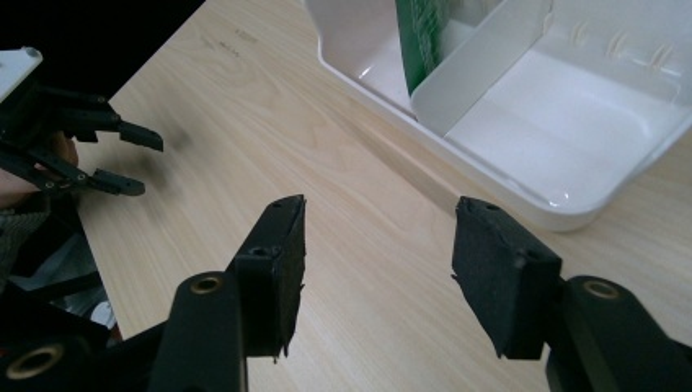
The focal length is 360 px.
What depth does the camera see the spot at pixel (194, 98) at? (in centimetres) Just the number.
41.3

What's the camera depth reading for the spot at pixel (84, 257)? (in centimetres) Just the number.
138.6

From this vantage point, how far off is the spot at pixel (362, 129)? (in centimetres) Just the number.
29.5

